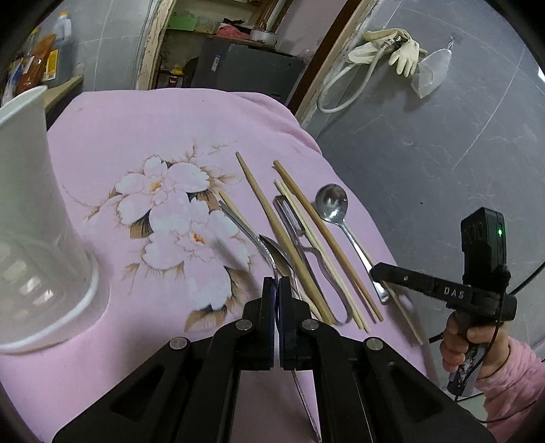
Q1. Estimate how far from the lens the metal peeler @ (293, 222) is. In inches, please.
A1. Maybe 8.8 inches.

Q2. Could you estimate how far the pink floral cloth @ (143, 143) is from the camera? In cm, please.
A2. 20.5 centimeters, roughly.

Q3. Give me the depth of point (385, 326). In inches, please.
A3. Looks like 7.2 inches.

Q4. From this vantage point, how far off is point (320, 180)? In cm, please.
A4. 29.9 centimeters or so.

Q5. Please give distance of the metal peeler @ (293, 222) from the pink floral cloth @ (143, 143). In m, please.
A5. Best guess: 0.207 meters.

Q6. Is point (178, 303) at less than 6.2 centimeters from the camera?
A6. No

